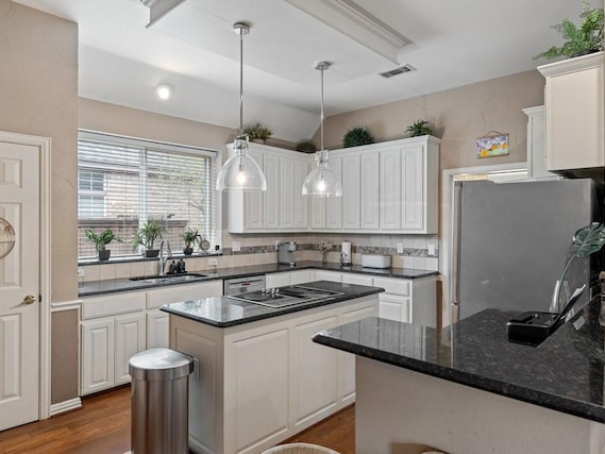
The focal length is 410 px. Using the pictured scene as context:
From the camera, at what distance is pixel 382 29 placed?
9.99ft

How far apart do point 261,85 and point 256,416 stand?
134 inches

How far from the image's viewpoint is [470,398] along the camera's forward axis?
3.80 feet

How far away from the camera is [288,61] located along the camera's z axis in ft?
10.2

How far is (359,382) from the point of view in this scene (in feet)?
4.61

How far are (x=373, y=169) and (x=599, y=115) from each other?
2984mm

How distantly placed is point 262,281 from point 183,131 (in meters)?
1.96

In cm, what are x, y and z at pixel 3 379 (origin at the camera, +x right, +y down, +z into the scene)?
(-210, 107, 278)

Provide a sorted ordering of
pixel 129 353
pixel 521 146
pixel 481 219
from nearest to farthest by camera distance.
pixel 481 219 → pixel 129 353 → pixel 521 146

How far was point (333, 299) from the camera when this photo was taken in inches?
116

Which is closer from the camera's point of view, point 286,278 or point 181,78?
point 181,78

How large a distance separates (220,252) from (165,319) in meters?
1.40

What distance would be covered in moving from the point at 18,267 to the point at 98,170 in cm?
152

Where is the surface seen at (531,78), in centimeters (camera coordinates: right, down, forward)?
(224, -146, 406)

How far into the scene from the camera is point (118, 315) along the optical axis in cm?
344

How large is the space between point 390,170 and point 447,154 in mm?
643

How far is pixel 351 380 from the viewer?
10.8 feet

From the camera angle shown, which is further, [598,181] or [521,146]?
[521,146]

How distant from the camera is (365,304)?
3361mm

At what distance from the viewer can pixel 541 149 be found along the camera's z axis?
11.0ft

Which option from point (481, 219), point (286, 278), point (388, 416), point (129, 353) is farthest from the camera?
point (286, 278)

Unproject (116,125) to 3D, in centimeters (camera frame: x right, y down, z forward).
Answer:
(-190, -103, 408)

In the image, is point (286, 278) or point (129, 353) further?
point (286, 278)
